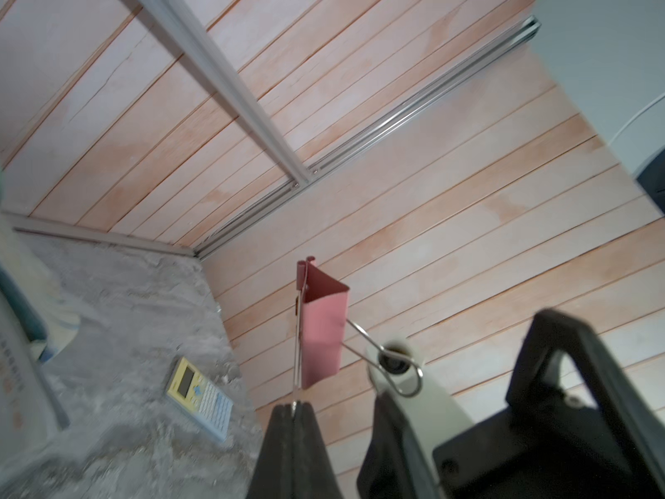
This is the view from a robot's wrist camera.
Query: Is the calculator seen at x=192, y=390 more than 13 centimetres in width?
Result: No
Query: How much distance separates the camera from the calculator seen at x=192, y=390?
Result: 54.4 centimetres or so.
